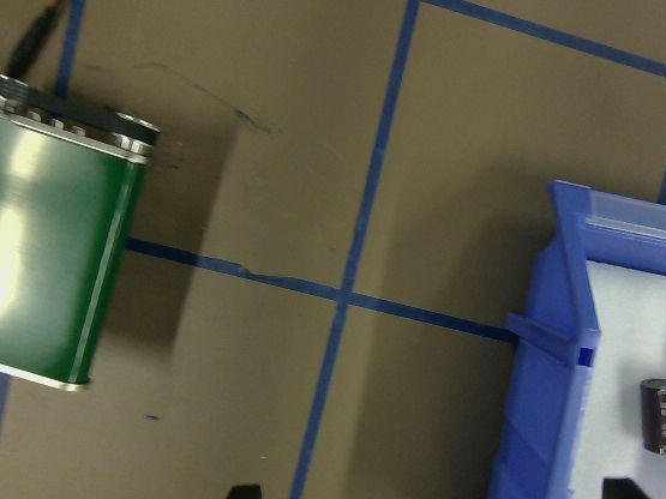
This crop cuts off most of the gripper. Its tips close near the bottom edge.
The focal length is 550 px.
Check: the capacitor lies to the left of the end effector? Nope
How far does the hand need to go straight ahead to be even with the capacitor? 26.8 cm
